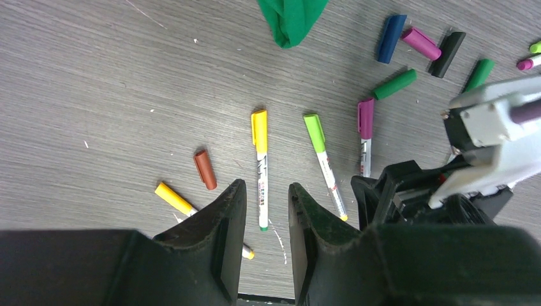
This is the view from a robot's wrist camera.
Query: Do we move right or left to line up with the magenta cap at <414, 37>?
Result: Right.
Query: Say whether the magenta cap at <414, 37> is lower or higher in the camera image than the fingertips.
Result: Higher.
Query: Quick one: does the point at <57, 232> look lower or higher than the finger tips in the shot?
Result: Lower.
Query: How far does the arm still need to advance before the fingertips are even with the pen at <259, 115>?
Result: 10.9 centimetres.
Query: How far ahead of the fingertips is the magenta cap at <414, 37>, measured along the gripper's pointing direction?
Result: 15.4 centimetres.
